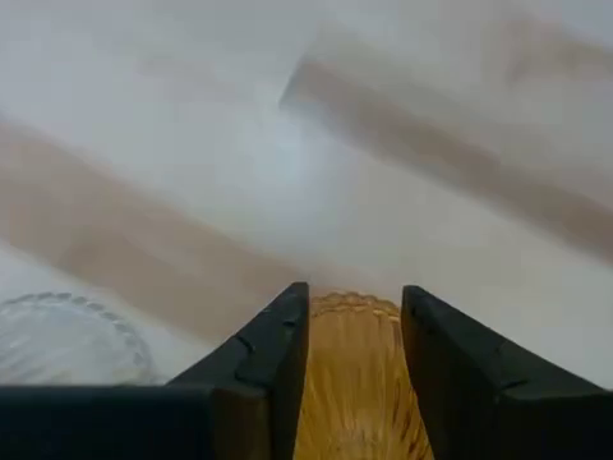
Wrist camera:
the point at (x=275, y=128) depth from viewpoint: 6 in
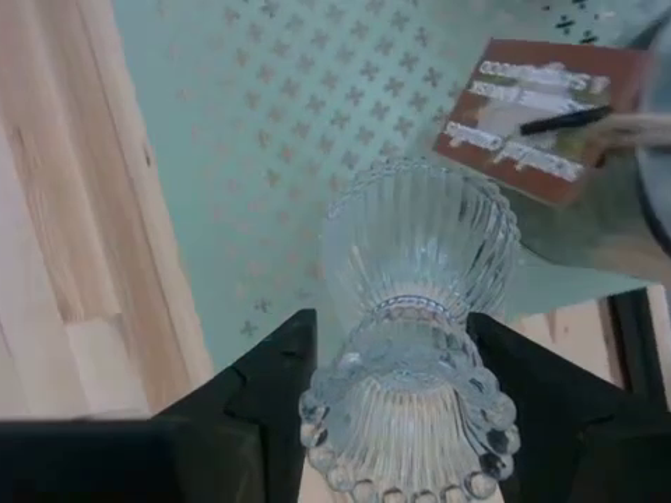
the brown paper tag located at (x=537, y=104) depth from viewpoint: 5 in
